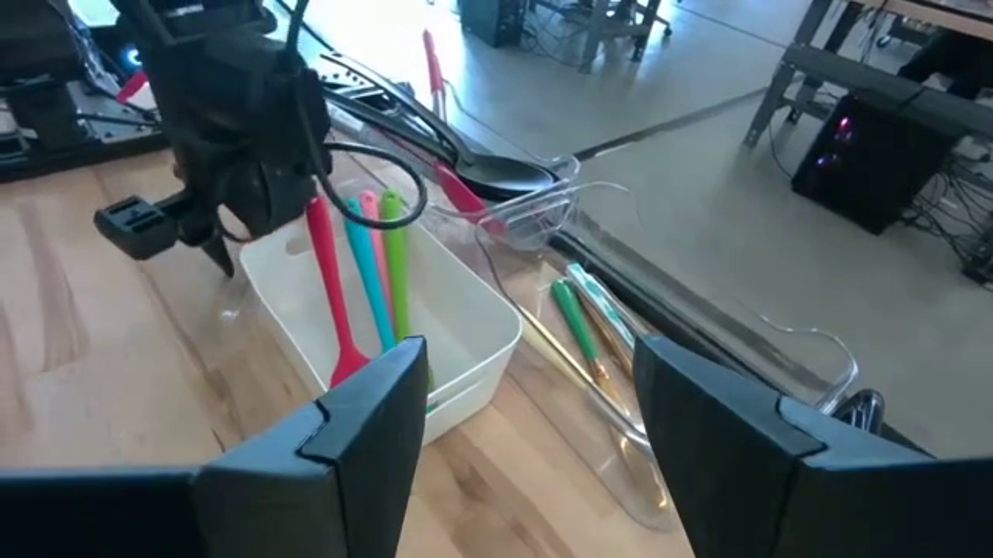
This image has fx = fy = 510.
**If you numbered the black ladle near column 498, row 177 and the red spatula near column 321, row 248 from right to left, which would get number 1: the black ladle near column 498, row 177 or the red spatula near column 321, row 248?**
the black ladle

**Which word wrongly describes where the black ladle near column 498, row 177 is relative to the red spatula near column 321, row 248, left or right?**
left

